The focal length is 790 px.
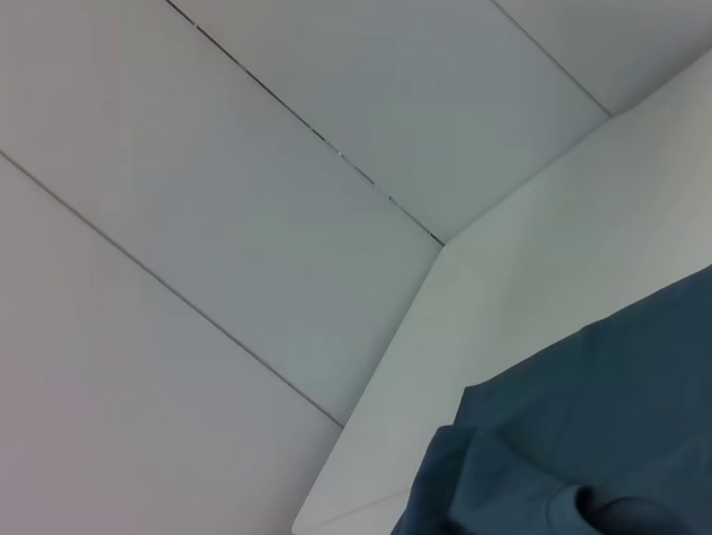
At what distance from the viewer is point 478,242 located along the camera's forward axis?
4.009ft

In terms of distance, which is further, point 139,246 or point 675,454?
point 139,246

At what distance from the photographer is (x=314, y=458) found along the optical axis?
1.121m

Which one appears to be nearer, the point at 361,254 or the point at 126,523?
the point at 126,523

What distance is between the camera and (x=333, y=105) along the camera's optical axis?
1.283m

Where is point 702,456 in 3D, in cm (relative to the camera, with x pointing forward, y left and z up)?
(45.5, -19.8, -10.8)

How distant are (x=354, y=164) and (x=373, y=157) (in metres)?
0.043

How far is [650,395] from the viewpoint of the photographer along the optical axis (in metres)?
0.550

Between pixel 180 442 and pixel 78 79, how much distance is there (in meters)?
0.530

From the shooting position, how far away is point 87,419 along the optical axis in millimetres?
998

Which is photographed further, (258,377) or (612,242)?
(258,377)

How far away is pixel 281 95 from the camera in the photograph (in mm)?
1305

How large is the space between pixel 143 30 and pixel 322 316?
0.514 meters

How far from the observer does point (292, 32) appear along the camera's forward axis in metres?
1.216

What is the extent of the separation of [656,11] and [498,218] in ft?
1.232

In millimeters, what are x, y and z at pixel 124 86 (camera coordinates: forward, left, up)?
(1179, 339, 266)

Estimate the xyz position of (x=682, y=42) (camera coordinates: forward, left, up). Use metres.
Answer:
(0.996, -0.411, 0.283)

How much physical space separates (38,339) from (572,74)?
0.775 meters

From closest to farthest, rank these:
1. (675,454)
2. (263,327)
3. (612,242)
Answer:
(675,454) → (612,242) → (263,327)

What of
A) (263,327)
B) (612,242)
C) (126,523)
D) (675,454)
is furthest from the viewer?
(263,327)

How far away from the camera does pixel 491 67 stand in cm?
112.4

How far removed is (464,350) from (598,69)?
43.0 cm

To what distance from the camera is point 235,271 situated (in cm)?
116.6
